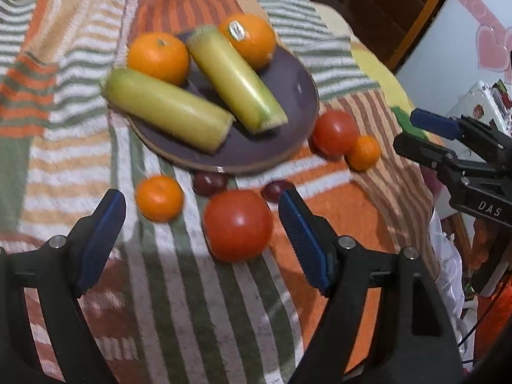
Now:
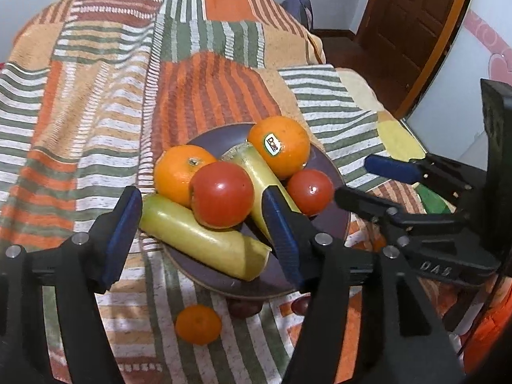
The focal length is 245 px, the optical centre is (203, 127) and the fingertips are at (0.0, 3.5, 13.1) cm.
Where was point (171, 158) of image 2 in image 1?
[143, 40]
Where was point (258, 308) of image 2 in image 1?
[223, 181]
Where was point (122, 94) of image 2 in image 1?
[105, 7]
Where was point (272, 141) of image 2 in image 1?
[236, 27]
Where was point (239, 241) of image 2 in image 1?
[201, 104]
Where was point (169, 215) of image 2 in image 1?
[136, 83]
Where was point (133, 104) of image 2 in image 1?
[114, 15]
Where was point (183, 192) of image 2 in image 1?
[151, 65]
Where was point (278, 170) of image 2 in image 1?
[243, 53]
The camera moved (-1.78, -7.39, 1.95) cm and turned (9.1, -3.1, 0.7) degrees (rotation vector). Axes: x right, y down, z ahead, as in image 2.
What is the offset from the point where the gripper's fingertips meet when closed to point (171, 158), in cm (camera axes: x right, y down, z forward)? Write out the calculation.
Match in image 1: (143, 40)
Lens distortion: too large to triangulate
Estimated depth ≈ 21.2 cm
Right of the camera = (x - centre x) × depth / focal length = (171 - 203) × 21.2 / 245 = -2.8 cm
Down from the camera = (y - centre y) × depth / focal length = (158 - 127) × 21.2 / 245 = 2.7 cm
From the fingertips = (right, down, depth) - fingertips = (-2.8, 2.7, 21.2) - (0.0, 3.5, 13.1) = (-2.8, -0.8, 8.1) cm
Is that point where the fingertips would close? no
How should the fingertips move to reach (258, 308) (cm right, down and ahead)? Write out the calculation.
Match in image 1: (223, 181)
Lens distortion: too large to triangulate
Estimated depth ≈ 15.0 cm
Right of the camera ≈ 4.3 cm
Down from the camera ≈ 14.1 cm
From the fingertips = (right, down, depth) - fingertips = (4.3, 14.1, 15.0) - (0.0, 3.5, 13.1) = (4.3, 10.6, 1.9) cm
Is that point where the fingertips would close? no
